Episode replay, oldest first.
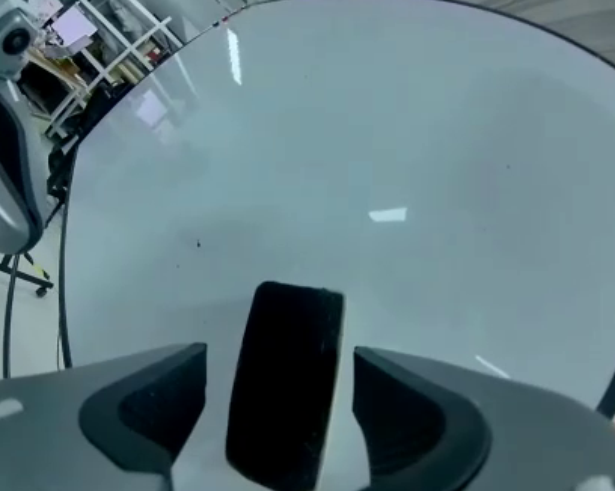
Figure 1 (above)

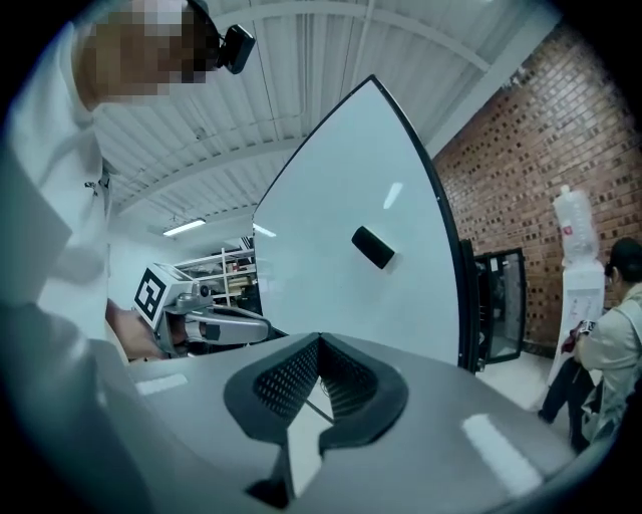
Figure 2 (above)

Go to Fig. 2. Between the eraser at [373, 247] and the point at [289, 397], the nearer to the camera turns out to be the point at [289, 397].
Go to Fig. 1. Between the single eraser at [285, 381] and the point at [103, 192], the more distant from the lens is the point at [103, 192].
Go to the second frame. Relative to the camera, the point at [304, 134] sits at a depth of 74.4 inches.
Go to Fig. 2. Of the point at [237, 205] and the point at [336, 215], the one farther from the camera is the point at [237, 205].
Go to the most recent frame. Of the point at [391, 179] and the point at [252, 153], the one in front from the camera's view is the point at [391, 179].
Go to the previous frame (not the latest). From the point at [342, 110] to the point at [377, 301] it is 7.5 inches.
